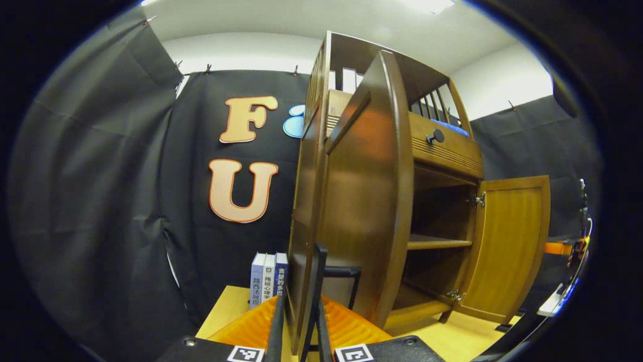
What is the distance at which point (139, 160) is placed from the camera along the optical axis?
60.1 centimetres

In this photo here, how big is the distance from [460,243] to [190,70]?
172.4 cm

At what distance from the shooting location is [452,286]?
0.512 m

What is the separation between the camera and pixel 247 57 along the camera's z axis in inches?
41.63

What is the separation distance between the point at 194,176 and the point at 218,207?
23.5 cm

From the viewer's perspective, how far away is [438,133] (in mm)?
435

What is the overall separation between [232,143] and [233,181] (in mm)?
215

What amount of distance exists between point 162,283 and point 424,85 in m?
1.702

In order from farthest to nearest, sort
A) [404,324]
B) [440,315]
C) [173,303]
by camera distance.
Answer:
[173,303] > [440,315] > [404,324]

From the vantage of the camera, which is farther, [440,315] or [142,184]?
[142,184]

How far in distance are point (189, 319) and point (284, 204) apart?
0.960 meters

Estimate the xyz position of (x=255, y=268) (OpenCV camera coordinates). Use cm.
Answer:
(-19.2, 29.3, 50.8)

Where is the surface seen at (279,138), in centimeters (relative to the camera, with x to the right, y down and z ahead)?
(-19.8, -23.4, 91.6)

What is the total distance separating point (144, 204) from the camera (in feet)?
2.031

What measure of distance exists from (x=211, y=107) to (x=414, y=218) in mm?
1230

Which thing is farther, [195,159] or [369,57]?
[195,159]

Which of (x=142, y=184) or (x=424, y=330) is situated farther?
(x=142, y=184)

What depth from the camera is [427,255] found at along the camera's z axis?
71.1cm

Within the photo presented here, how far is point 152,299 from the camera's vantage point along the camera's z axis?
497 mm

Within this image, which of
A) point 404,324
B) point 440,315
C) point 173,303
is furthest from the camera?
point 173,303

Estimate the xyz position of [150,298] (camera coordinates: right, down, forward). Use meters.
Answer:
(-0.784, 0.601, 0.486)

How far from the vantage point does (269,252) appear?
2.778 ft

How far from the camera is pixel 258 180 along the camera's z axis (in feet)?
2.842
